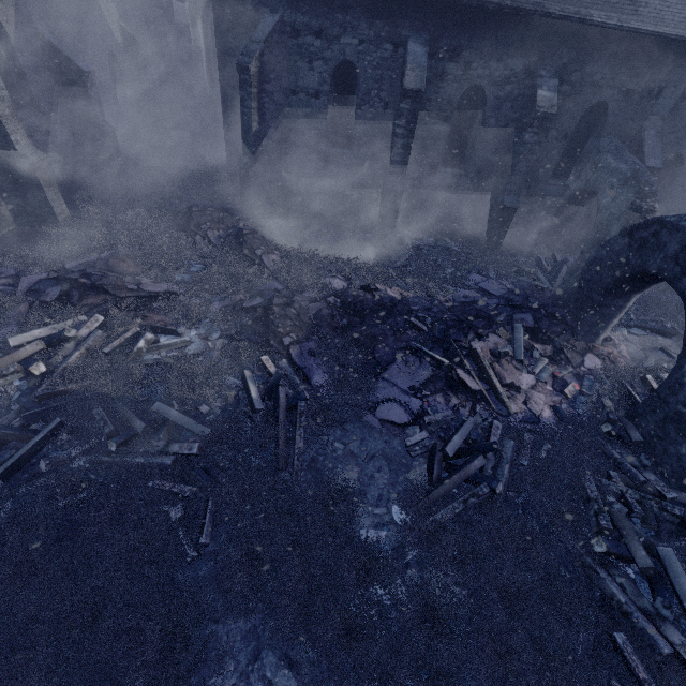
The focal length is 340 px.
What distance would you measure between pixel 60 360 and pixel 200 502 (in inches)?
182

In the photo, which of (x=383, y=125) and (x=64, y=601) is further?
(x=383, y=125)

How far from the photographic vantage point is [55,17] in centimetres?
1259

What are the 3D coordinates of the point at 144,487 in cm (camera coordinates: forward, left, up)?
(552, 320, -232)

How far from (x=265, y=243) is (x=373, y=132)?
564 centimetres

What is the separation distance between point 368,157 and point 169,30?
13198 mm

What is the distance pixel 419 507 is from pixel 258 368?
4.27m

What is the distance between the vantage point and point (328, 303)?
30.9 ft

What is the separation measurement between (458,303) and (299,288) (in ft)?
15.8

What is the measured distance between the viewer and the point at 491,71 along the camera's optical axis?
11.0m

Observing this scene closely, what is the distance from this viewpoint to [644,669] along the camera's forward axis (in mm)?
4496

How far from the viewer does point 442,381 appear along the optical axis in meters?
8.08

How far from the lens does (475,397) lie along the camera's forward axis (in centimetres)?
802

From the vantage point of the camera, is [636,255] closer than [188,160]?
Yes

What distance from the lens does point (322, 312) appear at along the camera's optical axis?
30.3 ft

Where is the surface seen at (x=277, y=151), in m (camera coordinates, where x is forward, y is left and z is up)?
(12.45, 2.39, 6.94)

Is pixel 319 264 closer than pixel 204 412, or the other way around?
pixel 204 412

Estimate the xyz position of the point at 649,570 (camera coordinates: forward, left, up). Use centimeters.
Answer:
(519, -463, -345)

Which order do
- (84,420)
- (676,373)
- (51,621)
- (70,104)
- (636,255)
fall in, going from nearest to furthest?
(51,621) < (84,420) < (676,373) < (636,255) < (70,104)

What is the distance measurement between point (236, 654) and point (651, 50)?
18111mm

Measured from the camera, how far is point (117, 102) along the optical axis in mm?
16516

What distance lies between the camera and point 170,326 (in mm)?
8594

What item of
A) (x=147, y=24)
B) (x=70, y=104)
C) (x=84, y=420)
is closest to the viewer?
(x=84, y=420)
